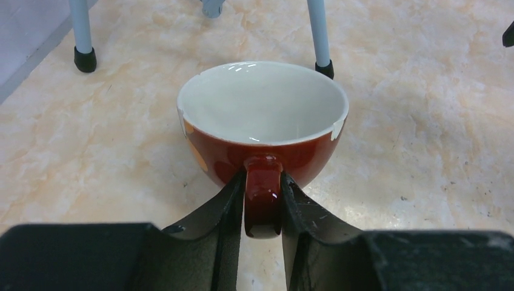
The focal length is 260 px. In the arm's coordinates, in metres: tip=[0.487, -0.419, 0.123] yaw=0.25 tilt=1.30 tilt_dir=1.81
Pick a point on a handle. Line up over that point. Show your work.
Handle: at (263, 195)
Spot straight below the gripper: (261, 179)
Offset right in the picture ≈ 0.001 m
Offset up in the picture ≈ -0.018 m
Picture right, in the arm's axes = (cos(yaw), sin(yaw)) = (cos(0.25), sin(0.25)) = (0.969, 0.247)
Picture up, in the arm's axes = (-sin(yaw), cos(yaw)) = (-0.247, 0.969)
Move = offset right · picture right + offset up · picture up = 0.001 · (0.969, 0.247) + (-0.018) · (-0.247, 0.969) = (0.005, -0.017) m
Target = tip + move = (0.487, -0.419) + (0.005, -0.017) = (0.492, -0.436) m
Length of the move = √(0.005² + (-0.017)²) = 0.018 m
Lined up already (within 0.02 m)? 0.018 < 0.02, so yes
